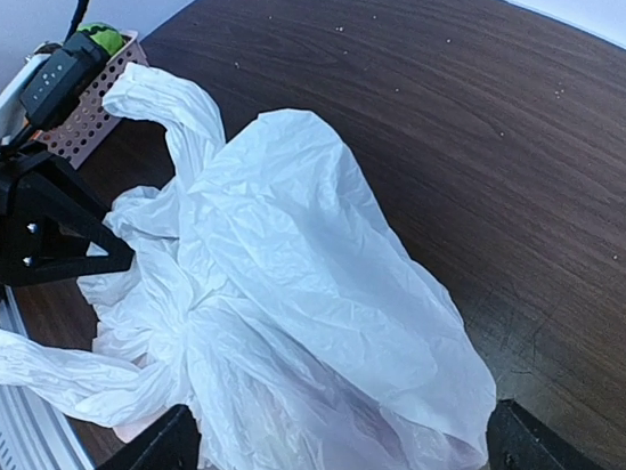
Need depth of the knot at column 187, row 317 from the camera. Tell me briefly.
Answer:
Roughly 17 centimeters from the viewpoint.
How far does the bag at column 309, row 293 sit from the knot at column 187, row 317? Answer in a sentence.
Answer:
The distance is about 7 centimeters.
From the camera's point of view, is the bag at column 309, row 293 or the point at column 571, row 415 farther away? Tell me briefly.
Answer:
Farther: the point at column 571, row 415
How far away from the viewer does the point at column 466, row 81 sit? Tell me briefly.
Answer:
Roughly 35 centimeters from the viewpoint.
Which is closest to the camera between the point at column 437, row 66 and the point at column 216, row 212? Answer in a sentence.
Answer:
It's the point at column 216, row 212.
